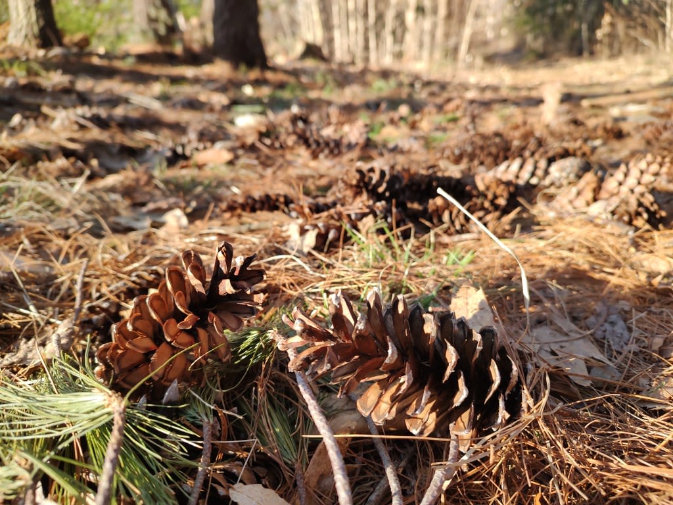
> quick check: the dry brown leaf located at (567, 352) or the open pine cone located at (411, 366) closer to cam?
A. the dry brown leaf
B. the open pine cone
B
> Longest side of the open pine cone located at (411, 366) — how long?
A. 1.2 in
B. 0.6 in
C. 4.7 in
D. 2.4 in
C
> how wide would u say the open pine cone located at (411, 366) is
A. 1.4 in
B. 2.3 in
B
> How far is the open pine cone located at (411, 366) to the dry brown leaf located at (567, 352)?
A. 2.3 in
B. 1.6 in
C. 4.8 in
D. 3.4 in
C
